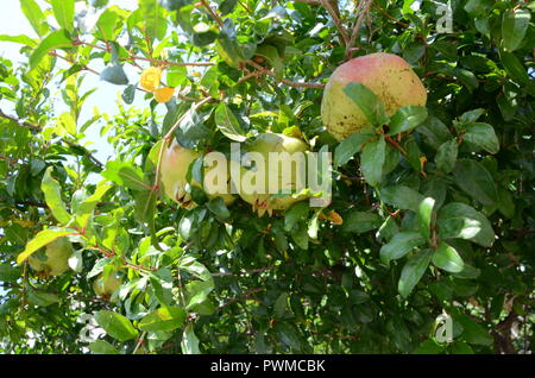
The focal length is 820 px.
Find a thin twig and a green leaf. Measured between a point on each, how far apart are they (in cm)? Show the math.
Thin twig: at (283, 80), depth ≈ 77.7 cm
Green leaf: at (43, 241), depth ≈ 75.6 cm
Difference across the image ≈ 26.9 cm
Depth difference = 77.7 - 75.6 = 2.1 cm
Distance = sqrt(difference across the image^2 + depth difference^2) = sqrt(26.9^2 + 2.1^2) = 27.0 cm
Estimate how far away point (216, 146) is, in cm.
78.7
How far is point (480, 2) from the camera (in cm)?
72.2
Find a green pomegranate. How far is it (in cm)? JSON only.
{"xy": [377, 81], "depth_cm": 75.3}
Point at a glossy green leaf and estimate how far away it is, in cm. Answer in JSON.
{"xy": [55, 197], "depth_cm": 78.3}
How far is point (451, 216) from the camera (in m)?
0.68
